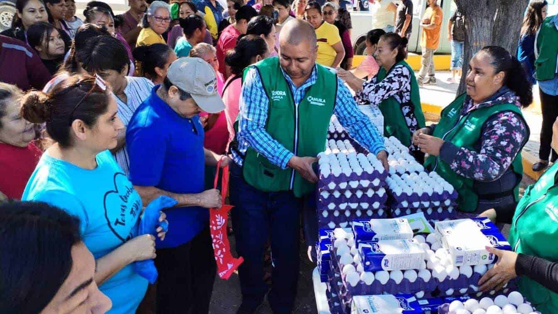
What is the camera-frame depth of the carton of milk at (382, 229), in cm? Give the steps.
Opposite edges: (353, 233), (411, 227)
Actual size parallel to the image plane ≈ 29.0 cm
Size in pixels = sqrt((411 - 353)^2 + (233 - 227)^2) = 58 px
Focal length ≈ 460 px
Distance = focal length * actual size / size in pixels = 460 * 29.0 / 58 = 230.0 cm
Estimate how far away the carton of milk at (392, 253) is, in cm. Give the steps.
Opposite edges: (360, 257), (426, 253)
Actual size parallel to the image plane ≈ 30.0 cm
Size in pixels = sqrt((426 - 360)^2 + (257 - 253)^2) = 66 px
Distance = focal length * actual size / size in pixels = 460 * 30.0 / 66 = 209.1 cm
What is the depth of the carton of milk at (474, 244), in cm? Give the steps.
Opposite edges: (442, 244), (505, 238)
Actual size parallel to the image plane ≈ 30.7 cm
Size in pixels = sqrt((505 - 442)^2 + (244 - 238)^2) = 63 px
Distance = focal length * actual size / size in pixels = 460 * 30.7 / 63 = 224.2 cm
